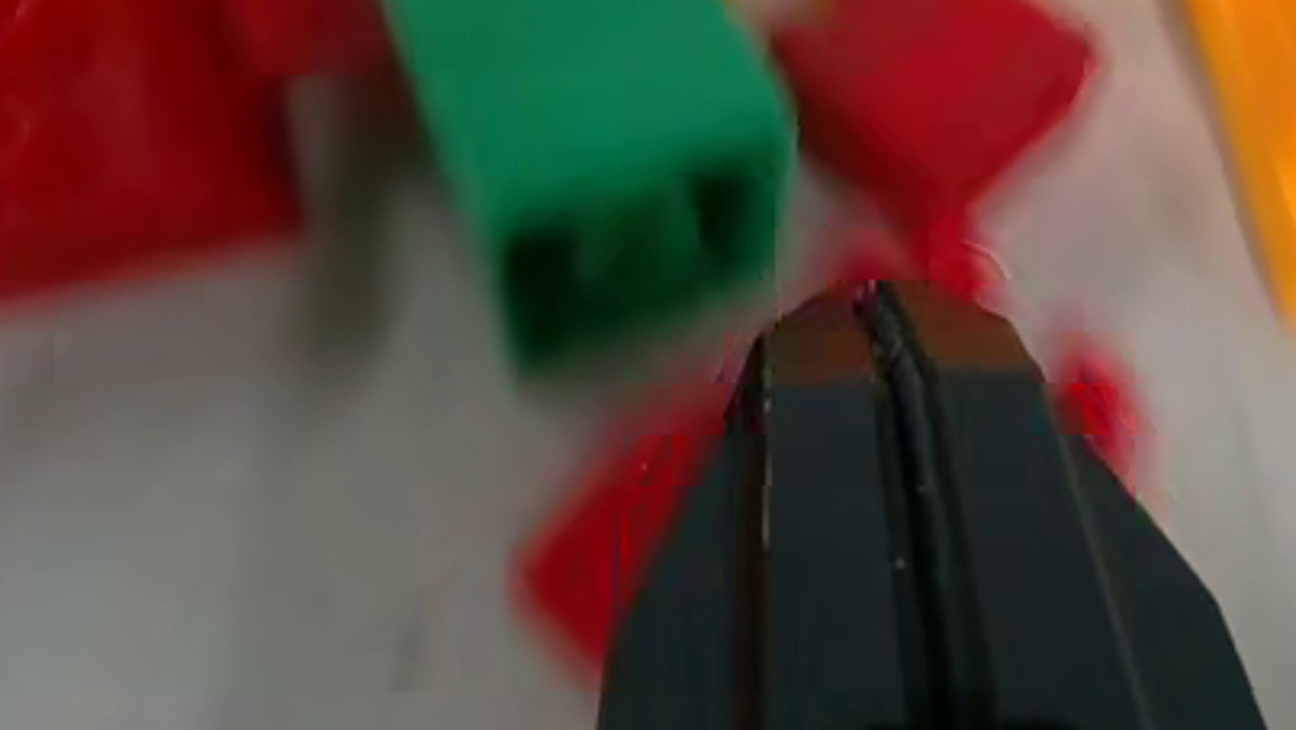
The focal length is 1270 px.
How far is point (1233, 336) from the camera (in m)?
0.144
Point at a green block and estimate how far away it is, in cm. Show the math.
Pixel: (609, 123)
Opposite edges: (441, 157), (747, 39)
Apparent size = sqrt((747 - 441)^2 + (157 - 39)^2) = 328 px
True size ≈ 3.1 cm
Depth = focal length * true size / apparent size = 1270 * 3.1 / 328 = 12.0 cm
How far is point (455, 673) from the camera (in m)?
0.119
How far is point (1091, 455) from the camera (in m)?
0.074
